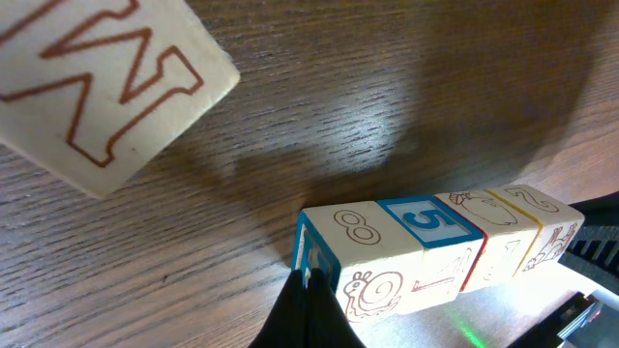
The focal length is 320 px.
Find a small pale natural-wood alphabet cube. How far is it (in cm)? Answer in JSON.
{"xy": [508, 228], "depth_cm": 11.8}
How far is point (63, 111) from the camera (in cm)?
4.0
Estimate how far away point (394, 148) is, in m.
0.120
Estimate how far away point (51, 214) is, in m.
0.072
